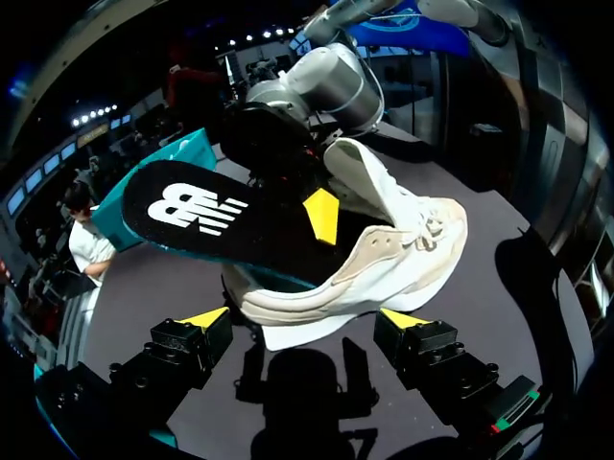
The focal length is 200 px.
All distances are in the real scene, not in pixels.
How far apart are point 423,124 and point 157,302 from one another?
216.8 centimetres

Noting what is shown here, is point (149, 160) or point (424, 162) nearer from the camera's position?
point (424, 162)

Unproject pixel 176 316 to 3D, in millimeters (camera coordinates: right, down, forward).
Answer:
(-187, 120, 235)

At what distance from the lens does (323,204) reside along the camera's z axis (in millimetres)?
158

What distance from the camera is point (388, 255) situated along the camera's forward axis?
0.15m

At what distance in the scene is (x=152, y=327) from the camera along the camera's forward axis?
0.22 metres

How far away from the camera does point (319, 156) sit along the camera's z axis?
186mm

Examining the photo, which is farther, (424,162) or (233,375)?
(424,162)

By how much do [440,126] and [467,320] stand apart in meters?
1.93

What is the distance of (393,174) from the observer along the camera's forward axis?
37.5 cm

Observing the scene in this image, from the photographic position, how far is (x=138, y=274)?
1.032 ft

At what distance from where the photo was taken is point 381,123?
0.65m

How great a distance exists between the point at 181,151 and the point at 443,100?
1926 millimetres

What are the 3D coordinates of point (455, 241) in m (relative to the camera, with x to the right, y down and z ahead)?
(0.165, 0.008, 0.179)

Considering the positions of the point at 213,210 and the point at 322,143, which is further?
the point at 322,143

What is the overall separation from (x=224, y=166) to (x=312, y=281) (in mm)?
595

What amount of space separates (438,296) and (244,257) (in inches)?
8.39

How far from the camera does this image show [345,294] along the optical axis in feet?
0.47

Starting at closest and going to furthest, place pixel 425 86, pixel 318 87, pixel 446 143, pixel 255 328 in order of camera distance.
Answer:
pixel 255 328, pixel 318 87, pixel 446 143, pixel 425 86

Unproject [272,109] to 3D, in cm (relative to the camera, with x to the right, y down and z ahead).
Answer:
(-3.2, -12.5, 17.5)

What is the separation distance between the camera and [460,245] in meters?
0.18

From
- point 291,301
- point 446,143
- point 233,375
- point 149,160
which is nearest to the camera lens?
point 291,301

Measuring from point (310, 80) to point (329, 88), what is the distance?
0.103 ft
